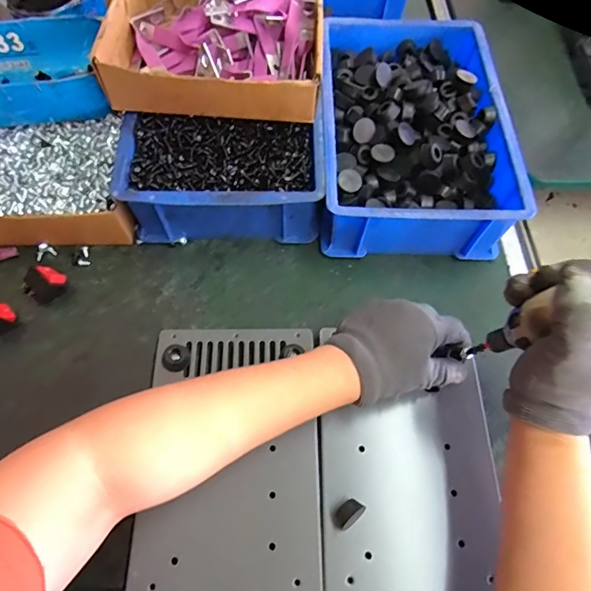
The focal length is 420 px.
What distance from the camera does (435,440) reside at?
0.374m

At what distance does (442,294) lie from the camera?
1.513ft

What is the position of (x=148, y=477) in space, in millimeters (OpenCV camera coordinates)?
(-94, 116, 269)

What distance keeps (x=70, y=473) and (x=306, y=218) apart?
1.008ft

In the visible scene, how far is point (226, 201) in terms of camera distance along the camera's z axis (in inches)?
15.88

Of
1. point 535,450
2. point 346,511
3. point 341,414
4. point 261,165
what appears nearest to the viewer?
point 535,450

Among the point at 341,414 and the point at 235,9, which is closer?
the point at 341,414

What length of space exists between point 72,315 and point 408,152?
0.392 metres

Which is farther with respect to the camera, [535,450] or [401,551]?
[401,551]

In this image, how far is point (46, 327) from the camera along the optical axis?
0.426m

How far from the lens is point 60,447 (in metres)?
0.254

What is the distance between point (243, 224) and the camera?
45.6cm

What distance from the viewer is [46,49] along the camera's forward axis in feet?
1.634

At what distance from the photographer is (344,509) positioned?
330 millimetres

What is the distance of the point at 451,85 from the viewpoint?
0.489 m

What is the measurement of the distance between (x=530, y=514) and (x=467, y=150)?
0.364 m

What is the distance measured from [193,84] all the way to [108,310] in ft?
0.779

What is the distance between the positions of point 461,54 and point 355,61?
140 mm

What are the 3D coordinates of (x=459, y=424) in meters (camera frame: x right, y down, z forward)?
(0.148, 0.116, 0.380)

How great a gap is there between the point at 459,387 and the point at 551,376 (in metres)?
0.143

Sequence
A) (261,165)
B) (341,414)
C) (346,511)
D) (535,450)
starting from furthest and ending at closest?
(261,165) → (341,414) → (346,511) → (535,450)

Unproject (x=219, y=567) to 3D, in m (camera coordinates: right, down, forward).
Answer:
(-0.059, 0.212, 0.327)

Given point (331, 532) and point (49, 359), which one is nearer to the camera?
point (331, 532)
